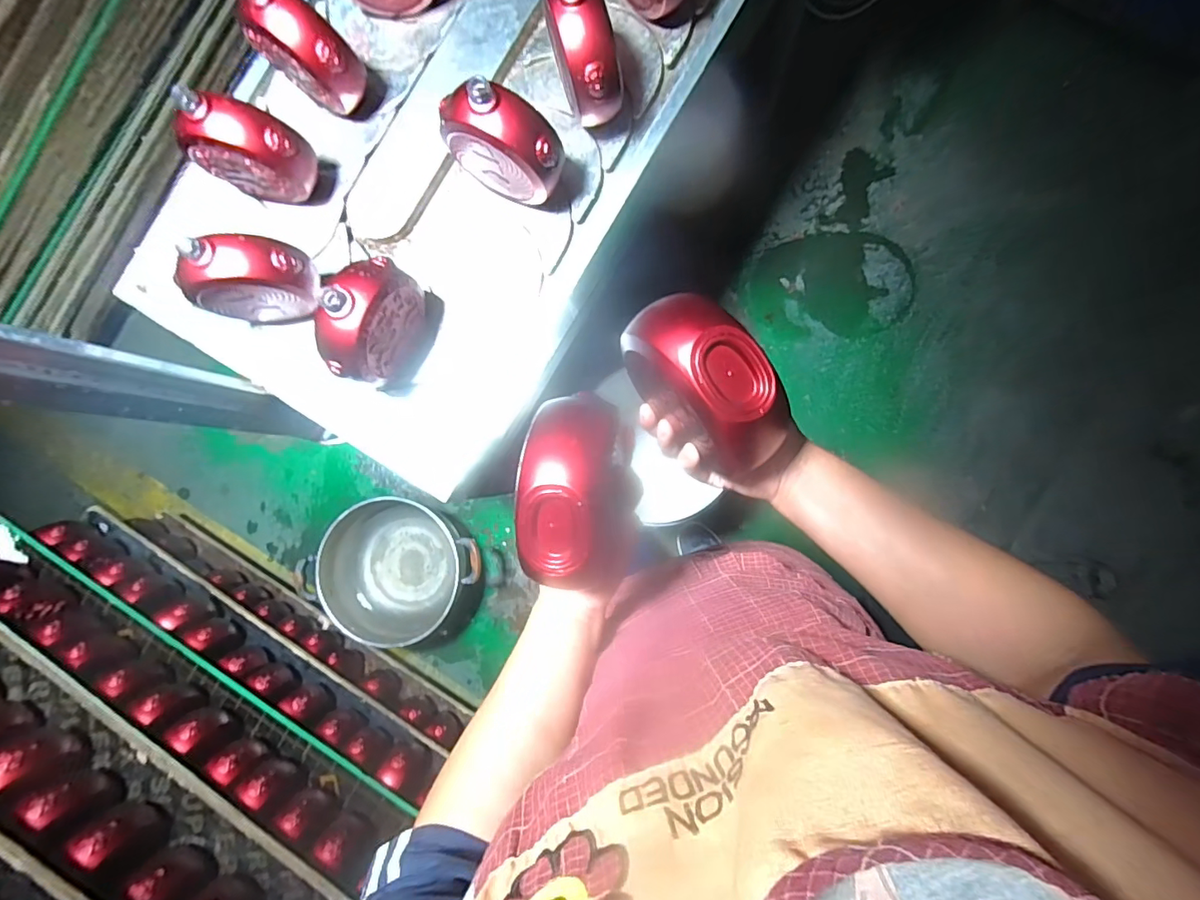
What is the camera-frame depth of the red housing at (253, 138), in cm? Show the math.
Edge pixels: (171, 96), (318, 180)
Actual span across the line of sight ≈ 19.7 cm
Span in pixels = sqrt((318 - 171)^2 + (180 - 96)^2) = 169 px
Focal length ≈ 510 px
Distance = focal length * actual span / span in pixels = 510 * 19.7 / 169 = 59.4 cm
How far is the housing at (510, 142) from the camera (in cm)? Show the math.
Edge pixels: (443, 98), (556, 187)
Actual span across the line of sight ≈ 16.2 cm
Span in pixels = sqrt((556 - 443)^2 + (187 - 98)^2) = 144 px
Distance = focal length * actual span / span in pixels = 510 * 16.2 / 144 = 57.4 cm
